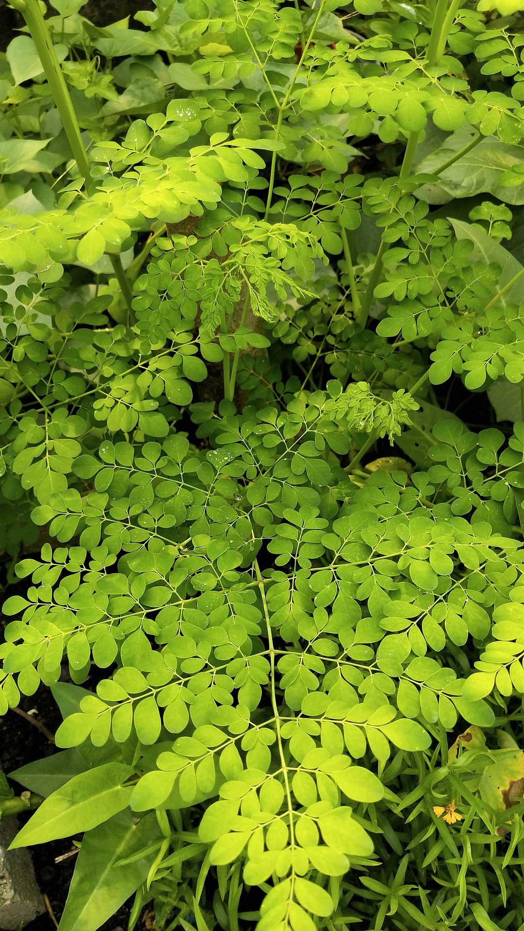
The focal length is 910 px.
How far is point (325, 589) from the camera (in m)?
0.450
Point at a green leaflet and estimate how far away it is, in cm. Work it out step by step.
Position in the image: (78, 804)
Opposite edges: (11, 845), (131, 772)
Size in pixels = √((131 − 11)² + (845 − 772)²) = 140 px
Actual size ≈ 7.5 cm
Depth = focal length × actual size / size in pixels = 910 × 7.5 / 140 = 48.8 cm
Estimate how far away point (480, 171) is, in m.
0.650
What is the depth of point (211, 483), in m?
0.502
